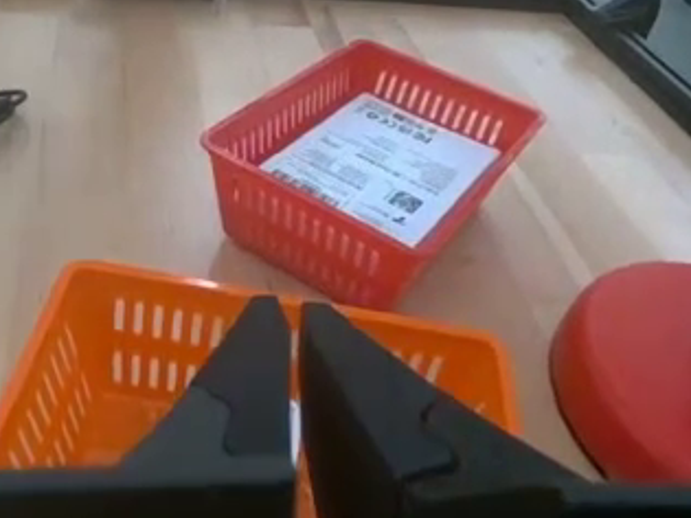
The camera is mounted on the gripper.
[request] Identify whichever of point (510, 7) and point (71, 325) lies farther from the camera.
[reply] Point (510, 7)
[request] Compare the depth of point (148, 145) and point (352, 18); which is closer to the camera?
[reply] Point (148, 145)
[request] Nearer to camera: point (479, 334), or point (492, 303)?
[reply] Point (479, 334)
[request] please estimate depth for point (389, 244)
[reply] 29.3 centimeters
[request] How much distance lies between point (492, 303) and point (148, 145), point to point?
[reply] 20.5 centimeters
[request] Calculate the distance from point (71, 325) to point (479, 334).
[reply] 14.2 centimeters
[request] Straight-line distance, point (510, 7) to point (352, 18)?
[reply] 16.2 centimeters
